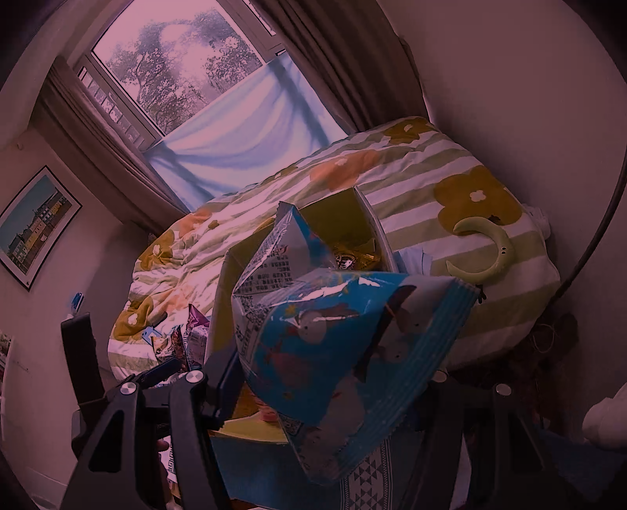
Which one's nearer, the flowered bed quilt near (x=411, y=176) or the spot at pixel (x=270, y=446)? The spot at pixel (x=270, y=446)
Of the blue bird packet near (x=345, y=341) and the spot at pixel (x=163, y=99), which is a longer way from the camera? The spot at pixel (x=163, y=99)
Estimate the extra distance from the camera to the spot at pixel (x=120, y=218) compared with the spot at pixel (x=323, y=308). 131.6cm
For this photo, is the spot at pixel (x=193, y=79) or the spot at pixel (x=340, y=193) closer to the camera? The spot at pixel (x=340, y=193)
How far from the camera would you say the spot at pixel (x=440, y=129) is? 95.9cm
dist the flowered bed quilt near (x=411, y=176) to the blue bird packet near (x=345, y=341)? 78.7cm
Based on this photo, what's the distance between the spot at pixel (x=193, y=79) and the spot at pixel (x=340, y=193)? 144.8cm
